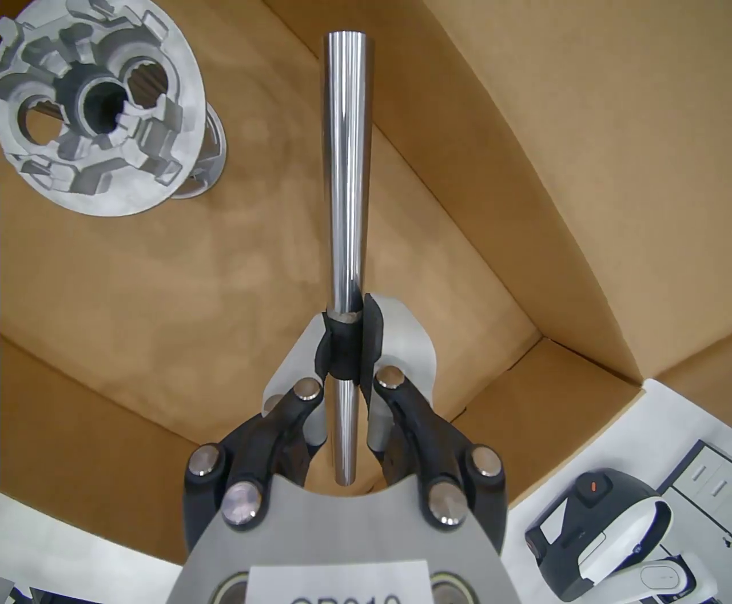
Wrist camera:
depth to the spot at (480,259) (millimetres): 154
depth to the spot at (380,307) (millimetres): 105
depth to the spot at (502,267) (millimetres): 147
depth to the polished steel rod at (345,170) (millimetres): 85
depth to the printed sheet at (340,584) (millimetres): 45
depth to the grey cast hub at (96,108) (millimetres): 67
